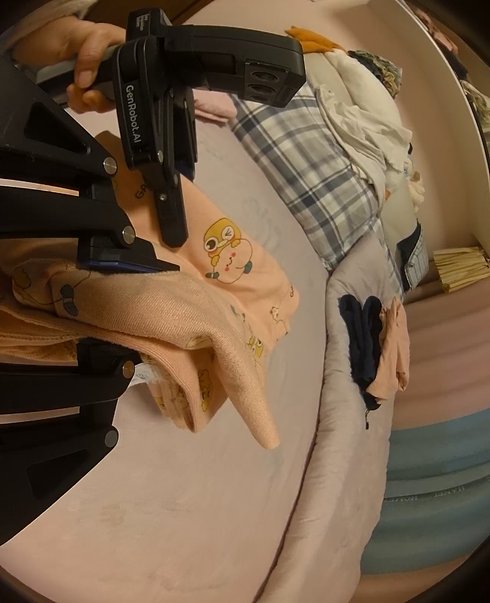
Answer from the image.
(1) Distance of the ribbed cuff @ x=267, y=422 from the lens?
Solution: About 3.6 inches.
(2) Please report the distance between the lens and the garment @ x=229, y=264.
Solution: Depth: 6.5 inches.
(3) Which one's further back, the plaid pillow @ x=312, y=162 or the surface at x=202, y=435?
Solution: That would be the plaid pillow @ x=312, y=162.
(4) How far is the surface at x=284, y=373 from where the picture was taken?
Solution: Maybe 14.3 inches.
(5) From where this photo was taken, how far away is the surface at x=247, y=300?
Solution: Roughly 7.0 inches.
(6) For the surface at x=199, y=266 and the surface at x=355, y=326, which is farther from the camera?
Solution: The surface at x=355, y=326, it's more distant.
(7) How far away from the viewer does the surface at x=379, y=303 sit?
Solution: 19.1 inches from the camera.
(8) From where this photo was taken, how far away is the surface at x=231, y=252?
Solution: Depth: 6.4 inches.
